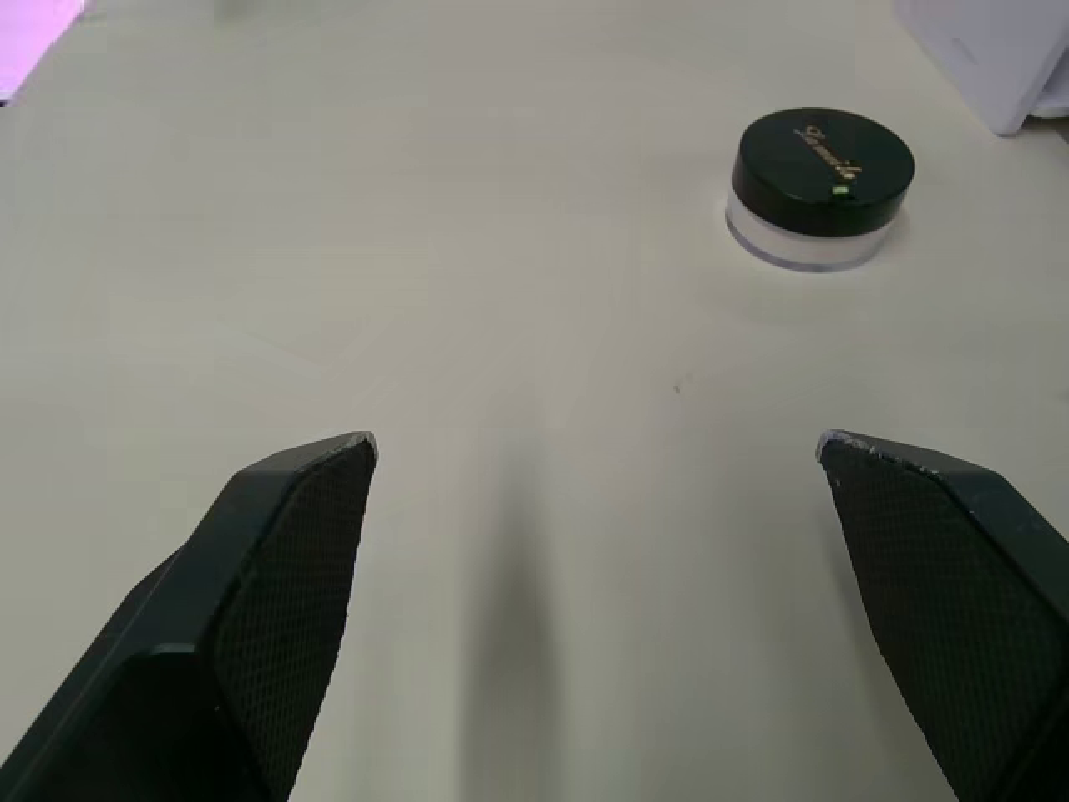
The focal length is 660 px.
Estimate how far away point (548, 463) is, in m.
0.163
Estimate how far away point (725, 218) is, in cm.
21.8
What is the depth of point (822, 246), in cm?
19.4
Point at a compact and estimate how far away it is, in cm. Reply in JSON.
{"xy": [822, 176], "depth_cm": 19.2}
